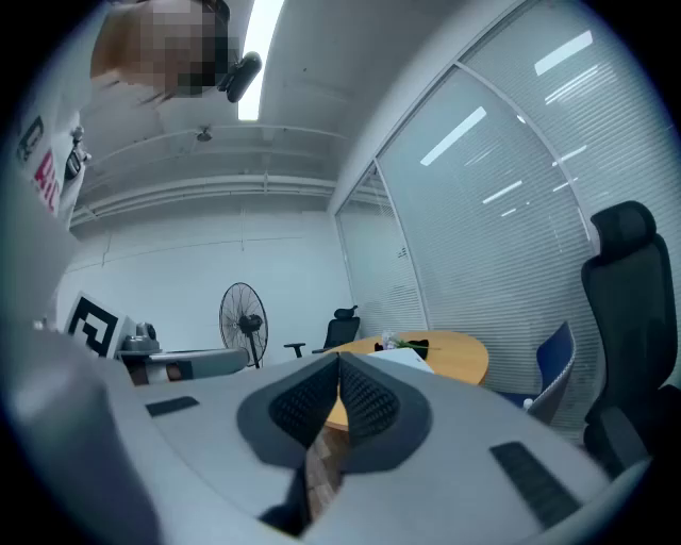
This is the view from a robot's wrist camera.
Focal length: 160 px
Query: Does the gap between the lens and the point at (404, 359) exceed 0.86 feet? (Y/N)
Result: Y
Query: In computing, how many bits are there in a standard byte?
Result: Eight bits
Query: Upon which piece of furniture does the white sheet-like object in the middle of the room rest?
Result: On the wooden table
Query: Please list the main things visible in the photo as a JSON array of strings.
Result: ["gripper", "office chairs", "blue chair", "table", "fan", "glass partition", "ceiling lights", "black-and-white marker", "pipes"]
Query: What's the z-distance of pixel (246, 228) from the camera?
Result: In this image, the depth of pixel (246, 228) is roughly 6.7 feet.
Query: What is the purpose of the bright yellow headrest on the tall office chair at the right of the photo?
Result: The headrest on that chair is black, not bright yellow.
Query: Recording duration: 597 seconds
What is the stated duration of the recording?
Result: The stated duration of the recording is 597 seconds.
